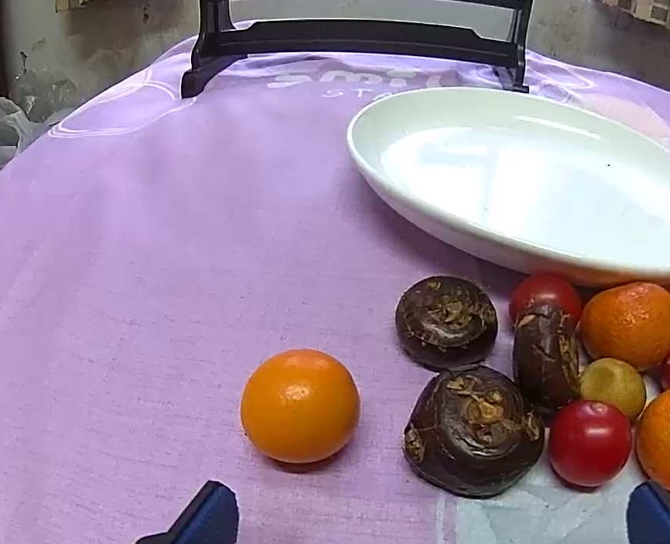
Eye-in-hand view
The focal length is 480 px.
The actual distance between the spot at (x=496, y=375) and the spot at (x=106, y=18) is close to 139.7 cm.
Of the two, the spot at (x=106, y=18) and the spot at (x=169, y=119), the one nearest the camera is the spot at (x=169, y=119).
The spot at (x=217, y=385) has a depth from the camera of 18.0 cm.
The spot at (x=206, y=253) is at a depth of 24.5 cm.
